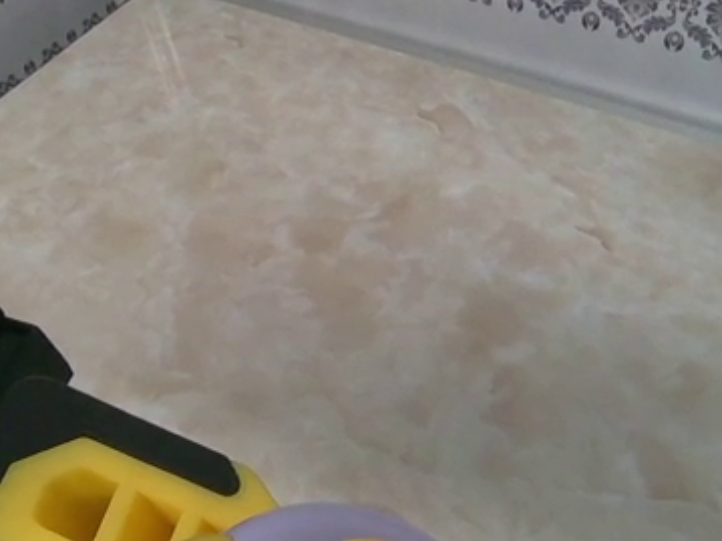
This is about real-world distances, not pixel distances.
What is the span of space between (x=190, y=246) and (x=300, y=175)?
97 millimetres

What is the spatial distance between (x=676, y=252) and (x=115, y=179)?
39.6cm

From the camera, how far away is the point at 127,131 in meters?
0.632

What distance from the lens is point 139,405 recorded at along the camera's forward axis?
46.2cm

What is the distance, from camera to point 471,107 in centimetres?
61.0

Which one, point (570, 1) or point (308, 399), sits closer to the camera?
point (308, 399)

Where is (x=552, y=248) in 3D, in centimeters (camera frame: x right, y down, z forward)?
(11.9, -1.4, 51.3)

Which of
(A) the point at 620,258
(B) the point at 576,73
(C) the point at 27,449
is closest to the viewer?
(C) the point at 27,449

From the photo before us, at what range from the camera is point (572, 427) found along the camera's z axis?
1.416 ft

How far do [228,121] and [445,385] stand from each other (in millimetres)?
295

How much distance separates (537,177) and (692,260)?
11.4 cm

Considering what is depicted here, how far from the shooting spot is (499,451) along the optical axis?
425mm

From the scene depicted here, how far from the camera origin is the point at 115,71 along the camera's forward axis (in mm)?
689

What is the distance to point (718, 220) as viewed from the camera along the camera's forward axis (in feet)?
1.692

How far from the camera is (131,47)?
713mm

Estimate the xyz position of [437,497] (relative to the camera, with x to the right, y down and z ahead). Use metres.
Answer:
(0.039, 0.117, 0.411)

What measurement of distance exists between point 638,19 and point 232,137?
1.001 ft

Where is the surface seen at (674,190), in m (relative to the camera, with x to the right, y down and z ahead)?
(0.203, -0.052, 0.535)

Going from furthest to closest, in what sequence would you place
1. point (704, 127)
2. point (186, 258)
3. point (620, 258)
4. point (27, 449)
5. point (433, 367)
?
point (704, 127), point (186, 258), point (620, 258), point (433, 367), point (27, 449)

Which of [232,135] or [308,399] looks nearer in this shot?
[308,399]

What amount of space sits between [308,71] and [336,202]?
0.158 m

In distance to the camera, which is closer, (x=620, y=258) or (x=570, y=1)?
(x=620, y=258)

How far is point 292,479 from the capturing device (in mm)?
423
